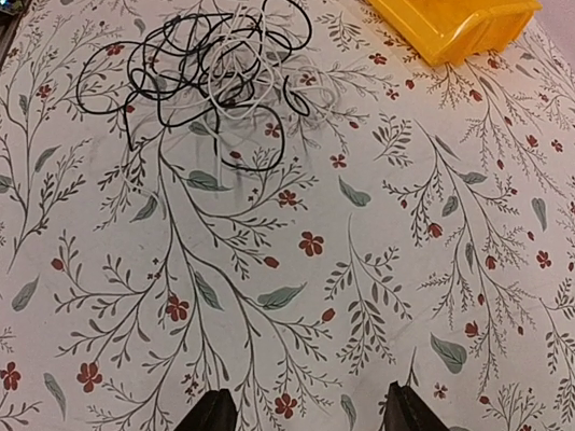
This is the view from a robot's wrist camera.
How far is the surface at (170,242) from where the picture was taken? Answer: 23.0 centimetres
Which has more distance from the camera: the surface at (82,350) or the surface at (56,65)? Answer: the surface at (56,65)
At what distance from the camera does the surface at (198,296) appear? Answer: 21.9 centimetres
Q: distance between the surface at (460,357) and the surface at (56,65)? Answer: 41.9 centimetres
At what distance from the camera does the surface at (460,357) appear? Answer: 21.8 centimetres
Tell me the distance between the camera and the surface at (190,292). Answer: 21.9 centimetres
Determine the distance from the surface at (82,350) to the surface at (170,242). Answer: 9.2 centimetres
